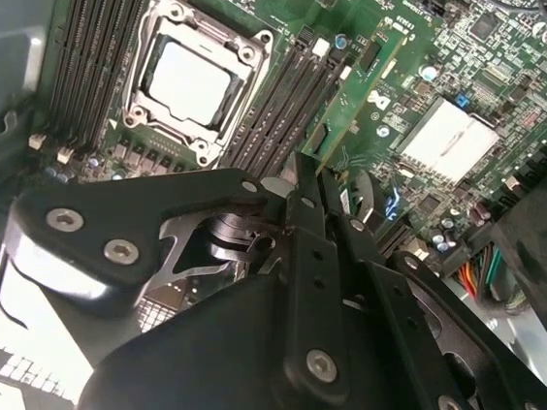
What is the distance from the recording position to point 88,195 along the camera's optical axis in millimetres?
84

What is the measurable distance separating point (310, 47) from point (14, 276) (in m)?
0.19

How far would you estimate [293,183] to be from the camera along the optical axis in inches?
5.72

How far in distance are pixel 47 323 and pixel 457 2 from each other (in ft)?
0.76

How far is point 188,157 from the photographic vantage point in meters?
0.27

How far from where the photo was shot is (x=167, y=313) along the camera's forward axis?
305mm

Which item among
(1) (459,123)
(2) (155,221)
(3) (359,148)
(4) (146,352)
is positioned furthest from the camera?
(3) (359,148)

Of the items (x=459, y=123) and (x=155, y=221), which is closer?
(x=155, y=221)

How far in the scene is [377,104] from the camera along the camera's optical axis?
0.24m

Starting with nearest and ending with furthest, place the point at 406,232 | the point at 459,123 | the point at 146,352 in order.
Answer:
1. the point at 146,352
2. the point at 459,123
3. the point at 406,232

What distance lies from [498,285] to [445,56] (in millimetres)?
149

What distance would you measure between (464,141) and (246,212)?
6.97 inches

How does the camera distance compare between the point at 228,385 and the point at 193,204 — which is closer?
the point at 228,385

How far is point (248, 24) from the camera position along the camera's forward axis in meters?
0.22

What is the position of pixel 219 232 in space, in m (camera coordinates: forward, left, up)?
(0.115, 0.016, -0.008)

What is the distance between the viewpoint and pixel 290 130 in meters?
0.25

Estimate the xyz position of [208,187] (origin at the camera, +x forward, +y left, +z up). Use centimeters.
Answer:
(10.7, 1.8, 0.5)

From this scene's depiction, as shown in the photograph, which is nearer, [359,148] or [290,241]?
[290,241]

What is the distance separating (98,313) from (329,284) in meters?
0.05

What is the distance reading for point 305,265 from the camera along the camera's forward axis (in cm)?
9.0

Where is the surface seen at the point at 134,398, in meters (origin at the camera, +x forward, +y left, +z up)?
(0.056, 0.020, -0.028)

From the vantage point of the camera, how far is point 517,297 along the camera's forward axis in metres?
0.22
